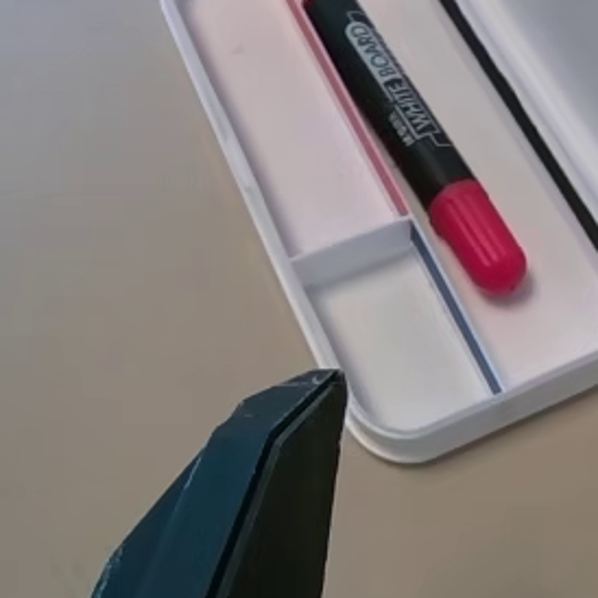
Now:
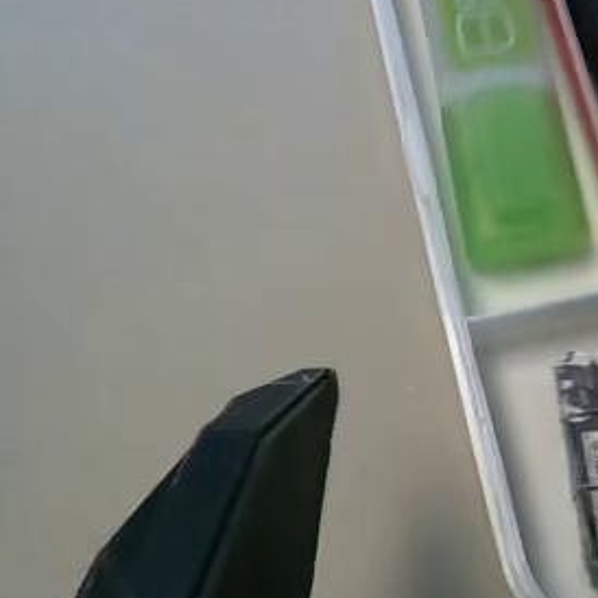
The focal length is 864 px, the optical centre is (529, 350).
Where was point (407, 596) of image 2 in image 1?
hidden
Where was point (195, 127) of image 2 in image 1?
[63, 171]
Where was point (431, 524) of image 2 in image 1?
hidden
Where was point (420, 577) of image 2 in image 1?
hidden
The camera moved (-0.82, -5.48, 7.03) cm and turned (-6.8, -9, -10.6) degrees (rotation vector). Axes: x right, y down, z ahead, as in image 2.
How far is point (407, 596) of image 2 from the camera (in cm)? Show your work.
Same point in image 1: hidden, so can't triangulate
Estimated depth ~ 15.6 cm
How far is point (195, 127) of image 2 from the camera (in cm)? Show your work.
Same point in image 1: (63, 171)
Lens distortion: small
Corrected for the turn = (63, 171) rotated by (6.8, 9, 10.6) degrees = (260, 8)
Shift in y = 8 - 127 = -119 px
Pixels from centre = 8 - 350 = -342 px
Depth = (focal length * move down - pixels from centre * move ahead) / shift = (864 * (-5.48) - (-342) * 7.03) / (-119) = (-4734.72 - (-2404.26)) / (-119) = -2330.46 / (-119) = 19.6 cm
